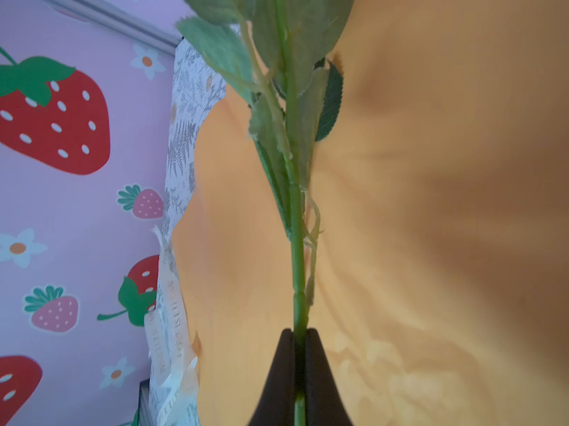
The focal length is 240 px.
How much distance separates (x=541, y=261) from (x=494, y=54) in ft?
0.27

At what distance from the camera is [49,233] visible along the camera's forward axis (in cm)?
47.0

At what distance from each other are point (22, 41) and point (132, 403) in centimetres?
71.2

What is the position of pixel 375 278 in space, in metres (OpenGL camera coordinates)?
(0.053, -0.035, -0.136)

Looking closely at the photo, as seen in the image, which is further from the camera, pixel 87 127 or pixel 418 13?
pixel 87 127

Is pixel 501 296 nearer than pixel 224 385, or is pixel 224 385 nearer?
pixel 501 296

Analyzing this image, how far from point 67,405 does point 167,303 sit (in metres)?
0.34

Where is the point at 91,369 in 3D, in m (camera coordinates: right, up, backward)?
(-0.402, -0.306, -0.537)

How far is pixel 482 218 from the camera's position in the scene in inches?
3.83

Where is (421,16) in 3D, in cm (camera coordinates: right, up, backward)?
(7.3, 9.7, -11.9)

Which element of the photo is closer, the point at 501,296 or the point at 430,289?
the point at 501,296

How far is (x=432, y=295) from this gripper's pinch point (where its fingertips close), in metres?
0.07

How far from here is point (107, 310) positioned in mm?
542

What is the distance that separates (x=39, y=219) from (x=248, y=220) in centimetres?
45.2

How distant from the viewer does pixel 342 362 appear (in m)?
0.15

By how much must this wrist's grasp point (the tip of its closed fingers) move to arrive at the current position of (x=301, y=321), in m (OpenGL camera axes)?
(0.001, 0.009, 0.001)

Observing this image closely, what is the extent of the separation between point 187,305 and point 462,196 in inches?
15.12

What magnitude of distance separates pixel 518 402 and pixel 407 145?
0.11 metres

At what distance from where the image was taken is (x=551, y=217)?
3.20 inches

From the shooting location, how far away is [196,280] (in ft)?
1.16

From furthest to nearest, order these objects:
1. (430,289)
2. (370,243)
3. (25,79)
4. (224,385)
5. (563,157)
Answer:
1. (25,79)
2. (224,385)
3. (370,243)
4. (430,289)
5. (563,157)

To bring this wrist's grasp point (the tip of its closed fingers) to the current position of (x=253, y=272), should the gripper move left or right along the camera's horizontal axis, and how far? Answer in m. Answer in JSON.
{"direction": "left", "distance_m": 0.035}

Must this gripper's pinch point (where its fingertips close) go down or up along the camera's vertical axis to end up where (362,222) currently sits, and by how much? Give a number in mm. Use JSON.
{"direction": "up", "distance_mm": 43}

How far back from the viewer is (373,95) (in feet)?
0.46

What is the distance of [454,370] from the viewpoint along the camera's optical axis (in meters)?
0.10

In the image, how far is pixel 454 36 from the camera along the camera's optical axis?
0.11m

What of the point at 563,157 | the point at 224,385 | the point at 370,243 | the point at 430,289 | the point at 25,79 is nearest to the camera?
the point at 563,157
